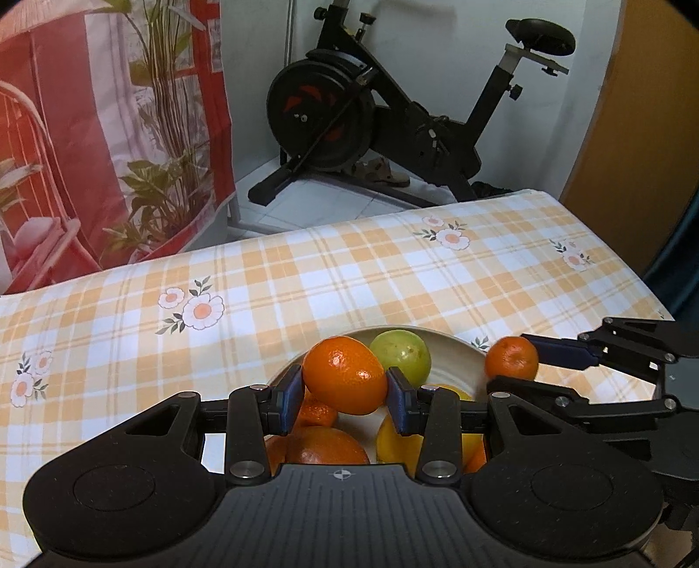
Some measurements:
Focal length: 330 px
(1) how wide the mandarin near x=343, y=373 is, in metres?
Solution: 0.040
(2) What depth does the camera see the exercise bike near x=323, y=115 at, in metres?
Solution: 1.061
